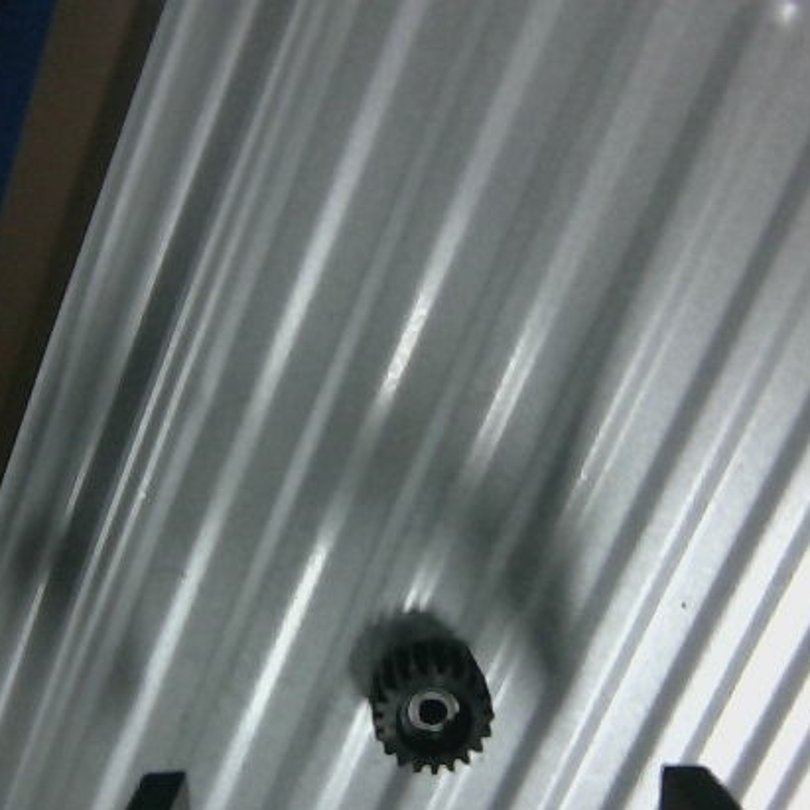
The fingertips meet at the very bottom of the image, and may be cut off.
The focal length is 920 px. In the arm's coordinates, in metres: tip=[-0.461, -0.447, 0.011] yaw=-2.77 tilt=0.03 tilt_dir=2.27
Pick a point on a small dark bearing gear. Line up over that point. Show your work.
Small dark bearing gear: at (430, 694)
Spot straight below the gripper: (415, 769)
Error right in the image ≈ 0.003 m
Error up in the image ≈ 0.018 m
Image right, in the arm's axes = (cos(yaw), sin(yaw)) = (cos(-2.77), sin(-2.77)) = (-0.932, -0.363)
Image up, in the arm's axes = (-sin(yaw), cos(yaw)) = (0.363, -0.932)
Move = error right · image right + error up · image up = 0.003 · (-0.932, -0.363) + 0.018 · (0.363, -0.932) = (0.004, -0.018) m
Target = tip + move = (-0.461, -0.447) + (0.004, -0.018) = (-0.457, -0.465) m
Distance to move = √(0.004² + (-0.018)²) = 0.018 m
Lined up to begin with (within 0.02 m)? 0.018 < 0.02, so yes
